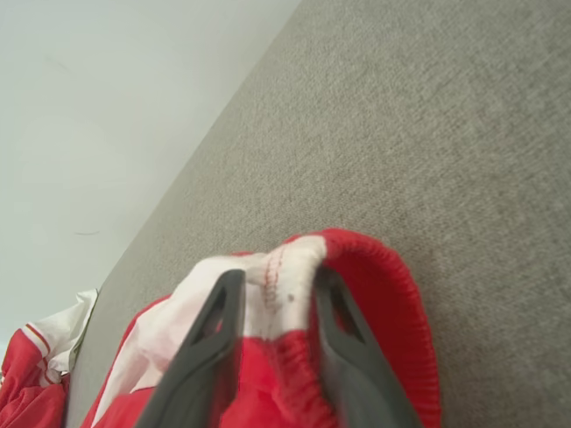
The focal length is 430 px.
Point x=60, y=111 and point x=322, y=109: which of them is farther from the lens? Point x=60, y=111
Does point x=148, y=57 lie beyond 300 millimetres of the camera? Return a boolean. True
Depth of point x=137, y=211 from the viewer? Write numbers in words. Six hundred ninety millimetres
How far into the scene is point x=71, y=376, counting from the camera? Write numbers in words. Four hundred ninety-three millimetres
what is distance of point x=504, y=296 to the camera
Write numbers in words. Ninety-eight millimetres
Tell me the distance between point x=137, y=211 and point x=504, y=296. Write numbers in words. Six hundred fifty-seven millimetres
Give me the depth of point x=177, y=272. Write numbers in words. Two hundred seventy-eight millimetres
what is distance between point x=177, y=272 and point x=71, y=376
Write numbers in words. Three hundred twenty-two millimetres
